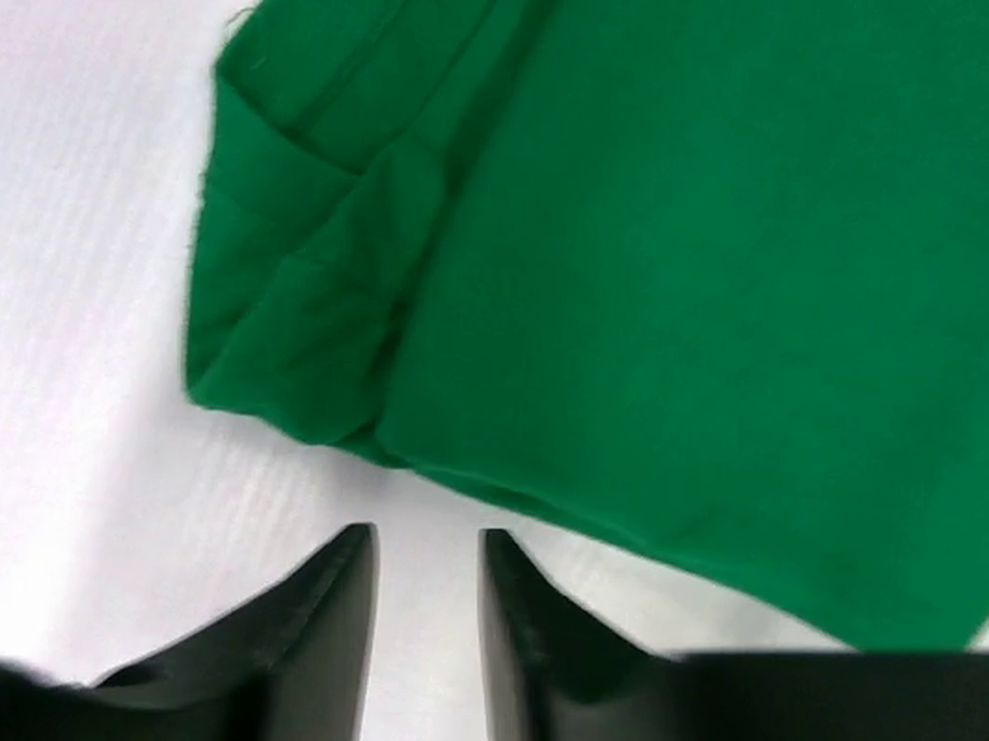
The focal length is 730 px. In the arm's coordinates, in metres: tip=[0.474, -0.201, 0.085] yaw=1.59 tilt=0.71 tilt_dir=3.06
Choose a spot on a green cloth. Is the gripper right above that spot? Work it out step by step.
Green cloth: pixel (678, 278)
Where the gripper would land: (418, 483)
Offset right in the picture ≈ 0.067 m
Offset up in the picture ≈ 0.056 m
Picture right, in the arm's axes = (cos(yaw), sin(yaw)) = (cos(1.59), sin(1.59)) = (-0.019, 1.000)
Picture up, in the arm's axes = (-sin(yaw), cos(yaw)) = (-1.000, -0.019)
Move = offset right × picture right + offset up × picture up = 0.067 × (-0.019, 1.000) + 0.056 × (-1.000, -0.019) = (-0.057, 0.066) m
Goal = tip + move = (0.474, -0.201) + (-0.057, 0.066) = (0.417, -0.135) m
Length of the move = √((-0.057)² + 0.066²) = 0.087 m
Lined up (within 0.02 m)? 0.087 ≥ 0.02, so no
